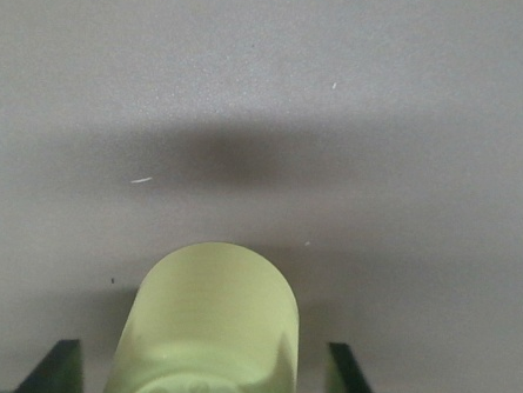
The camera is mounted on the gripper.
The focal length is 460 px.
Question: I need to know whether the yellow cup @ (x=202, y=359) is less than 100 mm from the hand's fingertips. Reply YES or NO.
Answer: YES

